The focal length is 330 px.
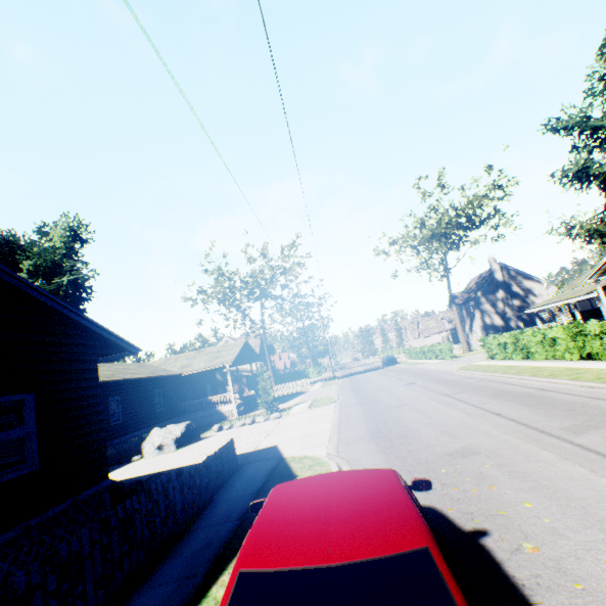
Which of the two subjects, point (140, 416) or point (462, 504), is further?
point (140, 416)

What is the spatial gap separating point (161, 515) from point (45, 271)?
42.1 m

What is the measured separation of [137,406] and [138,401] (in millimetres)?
369

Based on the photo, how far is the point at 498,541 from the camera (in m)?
4.31

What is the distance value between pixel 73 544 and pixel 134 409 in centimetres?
2016

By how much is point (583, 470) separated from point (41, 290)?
11347mm

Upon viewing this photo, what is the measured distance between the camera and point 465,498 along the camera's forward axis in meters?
5.61

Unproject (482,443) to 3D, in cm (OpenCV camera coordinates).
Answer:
(449, 350, 803)

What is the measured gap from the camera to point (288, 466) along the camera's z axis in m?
9.59

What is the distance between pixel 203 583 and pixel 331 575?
160 inches

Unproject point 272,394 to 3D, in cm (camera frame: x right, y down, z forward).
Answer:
(-220, 674, 2391)

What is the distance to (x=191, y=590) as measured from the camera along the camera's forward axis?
4.73 m

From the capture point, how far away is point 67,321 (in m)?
8.62

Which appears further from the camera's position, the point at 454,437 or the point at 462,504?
the point at 454,437

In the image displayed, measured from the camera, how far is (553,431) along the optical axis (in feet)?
25.2

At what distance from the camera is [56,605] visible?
4034mm

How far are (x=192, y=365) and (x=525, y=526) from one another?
27745 mm

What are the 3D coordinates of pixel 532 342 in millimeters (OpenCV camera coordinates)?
(13865, 2430, 19307)

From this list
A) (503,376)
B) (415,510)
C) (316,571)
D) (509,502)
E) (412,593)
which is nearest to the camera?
(412,593)

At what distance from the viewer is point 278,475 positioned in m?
8.96

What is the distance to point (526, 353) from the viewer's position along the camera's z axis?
2145 cm

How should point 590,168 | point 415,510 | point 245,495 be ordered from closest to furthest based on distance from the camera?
point 415,510
point 245,495
point 590,168

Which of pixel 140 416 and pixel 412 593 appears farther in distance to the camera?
pixel 140 416
